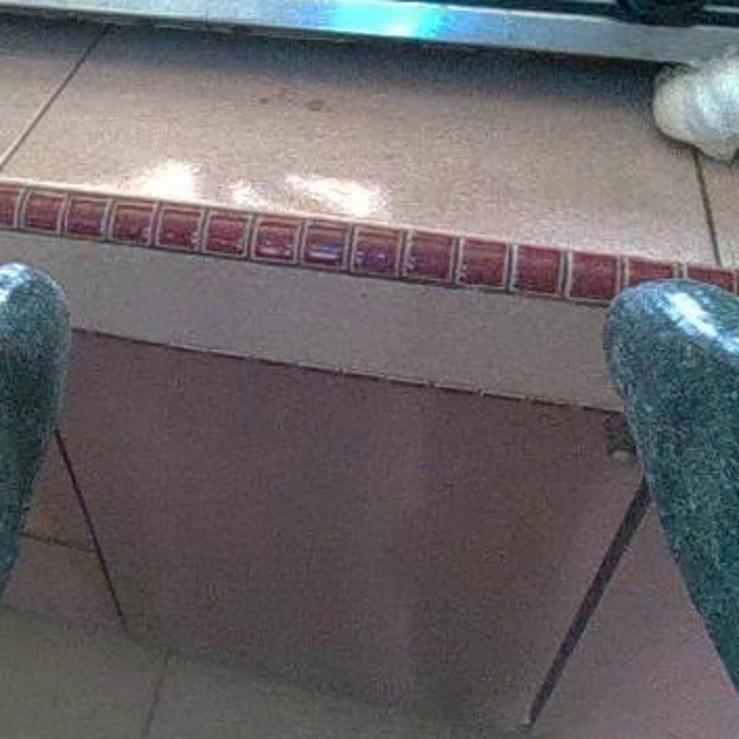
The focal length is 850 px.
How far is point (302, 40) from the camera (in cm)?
39.1
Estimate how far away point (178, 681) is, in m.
0.823
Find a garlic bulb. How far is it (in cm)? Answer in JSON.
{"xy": [731, 105], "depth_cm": 30.2}
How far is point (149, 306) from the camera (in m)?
0.338
